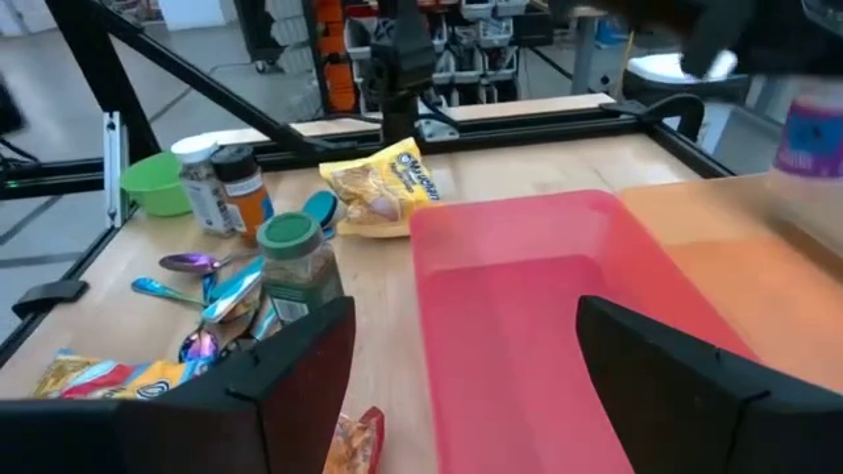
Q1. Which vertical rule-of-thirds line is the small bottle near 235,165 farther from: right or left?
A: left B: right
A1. B: right

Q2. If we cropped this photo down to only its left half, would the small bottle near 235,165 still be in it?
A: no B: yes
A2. B: yes

